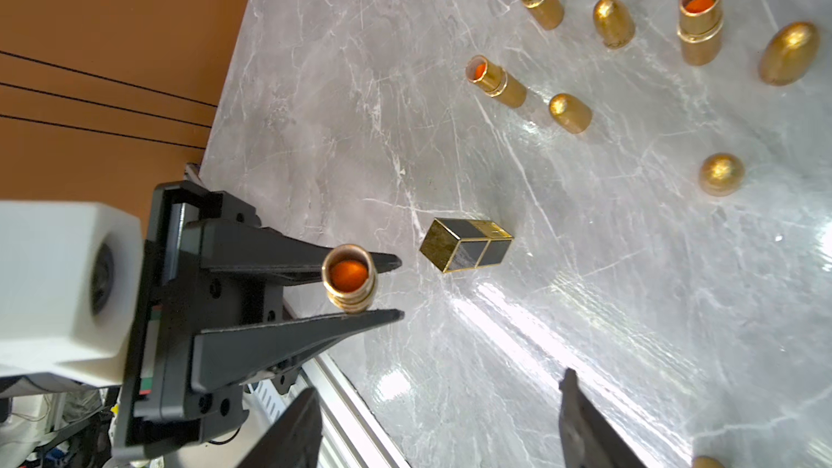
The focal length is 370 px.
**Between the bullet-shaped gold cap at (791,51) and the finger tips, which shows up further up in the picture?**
the bullet-shaped gold cap at (791,51)

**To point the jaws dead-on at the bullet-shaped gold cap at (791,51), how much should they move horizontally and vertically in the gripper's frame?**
6.1 inches to the right, 2.7 inches up

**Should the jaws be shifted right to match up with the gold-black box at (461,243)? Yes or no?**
yes

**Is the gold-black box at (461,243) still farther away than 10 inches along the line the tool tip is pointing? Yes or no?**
no

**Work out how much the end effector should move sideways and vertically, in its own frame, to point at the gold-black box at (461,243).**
0.4 inches to the right, 1.2 inches down

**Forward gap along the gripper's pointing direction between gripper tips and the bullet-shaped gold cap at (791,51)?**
about 4.5 inches

